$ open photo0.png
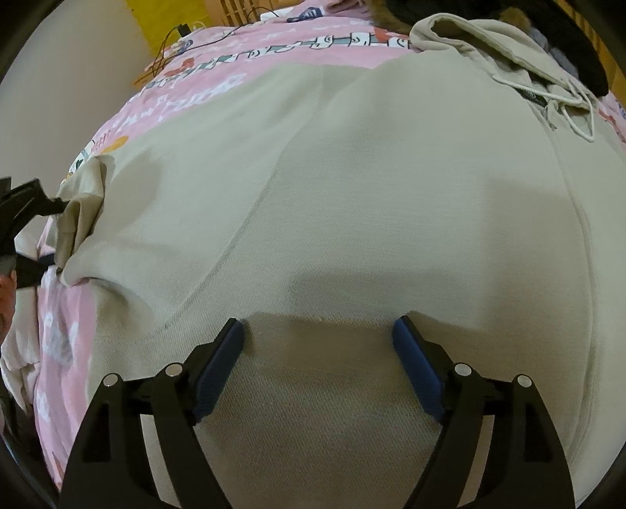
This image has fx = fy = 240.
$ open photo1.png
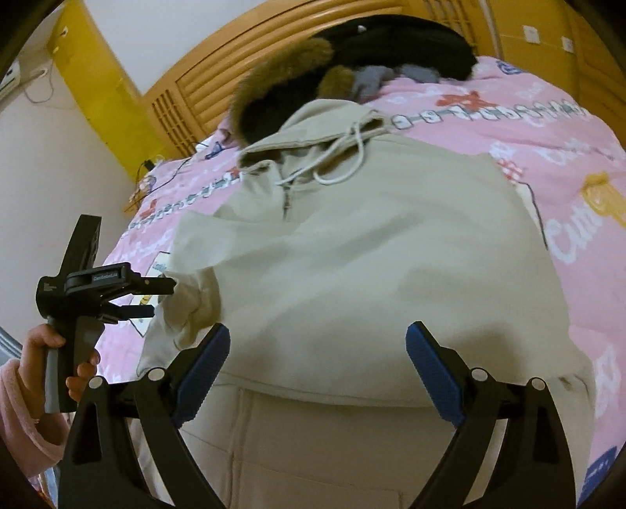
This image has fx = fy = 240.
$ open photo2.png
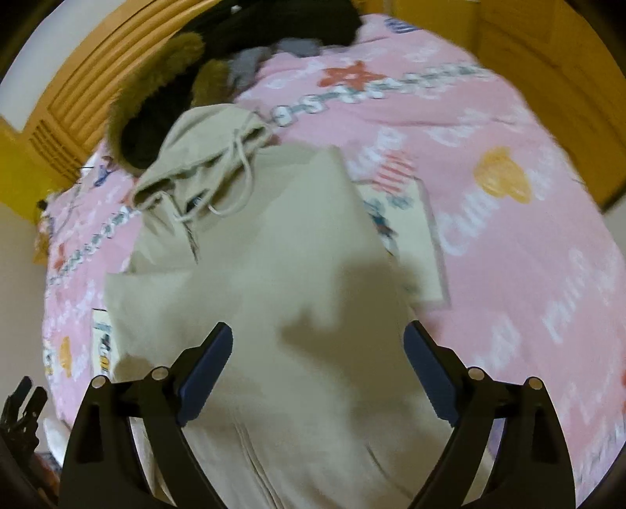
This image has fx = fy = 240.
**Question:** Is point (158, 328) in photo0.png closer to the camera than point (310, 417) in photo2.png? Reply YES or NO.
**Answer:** YES

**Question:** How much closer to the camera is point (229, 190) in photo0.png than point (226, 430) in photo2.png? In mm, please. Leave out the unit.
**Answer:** 88

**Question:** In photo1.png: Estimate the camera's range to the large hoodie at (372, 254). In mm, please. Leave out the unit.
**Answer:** 248

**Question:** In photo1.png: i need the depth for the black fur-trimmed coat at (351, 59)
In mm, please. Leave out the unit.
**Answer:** 481

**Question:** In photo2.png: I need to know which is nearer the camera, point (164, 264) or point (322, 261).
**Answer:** point (322, 261)

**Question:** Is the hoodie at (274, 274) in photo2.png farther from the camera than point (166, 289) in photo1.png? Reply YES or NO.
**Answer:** YES

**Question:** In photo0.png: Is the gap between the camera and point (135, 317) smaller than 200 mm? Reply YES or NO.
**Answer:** YES

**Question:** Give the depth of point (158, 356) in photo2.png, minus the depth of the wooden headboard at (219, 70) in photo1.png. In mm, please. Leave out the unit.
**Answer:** -505

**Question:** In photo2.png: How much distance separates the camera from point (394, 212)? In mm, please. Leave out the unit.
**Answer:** 302

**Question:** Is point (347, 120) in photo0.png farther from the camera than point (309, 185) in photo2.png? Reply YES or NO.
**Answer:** NO

